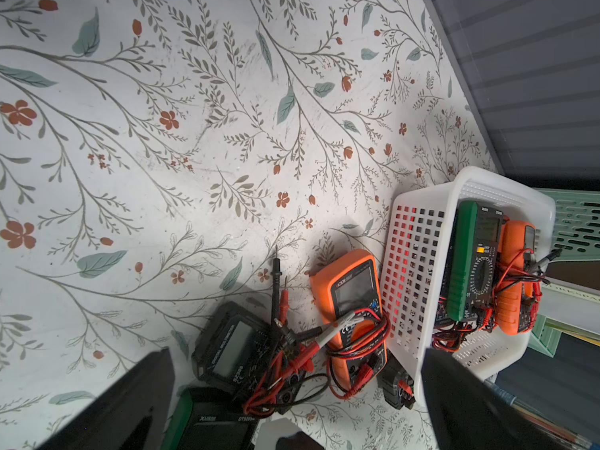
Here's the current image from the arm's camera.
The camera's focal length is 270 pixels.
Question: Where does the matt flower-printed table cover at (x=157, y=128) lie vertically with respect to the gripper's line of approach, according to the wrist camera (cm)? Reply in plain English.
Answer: Relative to where the jaws point in the wrist view, the matt flower-printed table cover at (x=157, y=128) is 4.8 centimeters up.

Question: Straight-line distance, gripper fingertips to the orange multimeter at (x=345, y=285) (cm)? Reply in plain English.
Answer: Straight-line range from the fingertips to the orange multimeter at (x=345, y=285): 21.6 centimeters.

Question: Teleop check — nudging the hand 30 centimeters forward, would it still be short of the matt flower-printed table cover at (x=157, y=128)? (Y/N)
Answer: N.

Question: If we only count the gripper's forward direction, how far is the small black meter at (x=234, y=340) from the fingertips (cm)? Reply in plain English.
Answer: Ignoring sideways offset, the small black meter at (x=234, y=340) is ahead of the fingertips along the gripper's pointing direction by 11.0 centimeters.

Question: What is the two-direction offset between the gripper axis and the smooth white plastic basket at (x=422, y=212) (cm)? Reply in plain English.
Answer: To line the gripper up with the smooth white plastic basket at (x=422, y=212) in its own frame, it should move 15.6 centimeters right and 5.7 centimeters down.

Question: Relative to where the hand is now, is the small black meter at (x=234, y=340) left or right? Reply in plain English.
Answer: To bring the tool in line with the small black meter at (x=234, y=340), nudge it left.

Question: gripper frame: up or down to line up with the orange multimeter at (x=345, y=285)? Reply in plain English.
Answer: In the tool frame, pointing straight at the orange multimeter at (x=345, y=285) requires the gripper to move down.

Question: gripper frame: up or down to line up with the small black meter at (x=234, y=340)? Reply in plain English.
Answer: In the gripper's frame, the vertical direction toward the small black meter at (x=234, y=340) is down.

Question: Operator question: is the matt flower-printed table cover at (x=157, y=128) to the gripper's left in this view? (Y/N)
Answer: Y.

